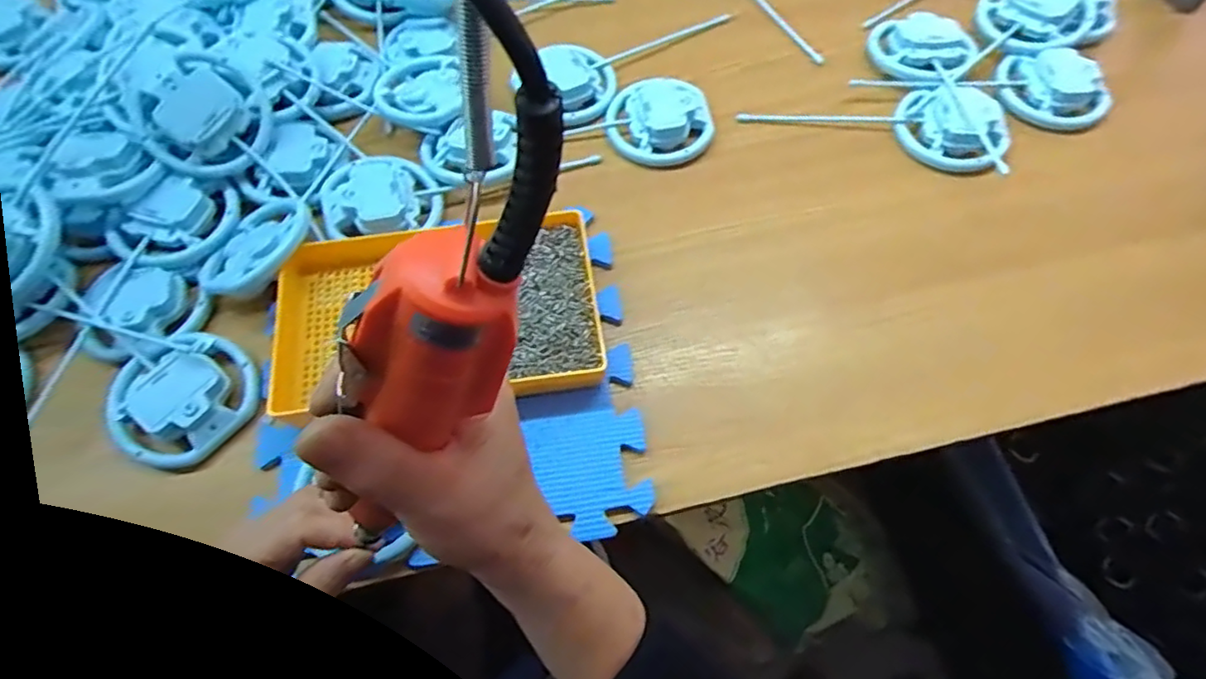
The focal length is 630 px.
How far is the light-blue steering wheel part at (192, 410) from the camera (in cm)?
49.0
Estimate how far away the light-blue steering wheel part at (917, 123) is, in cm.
61.1
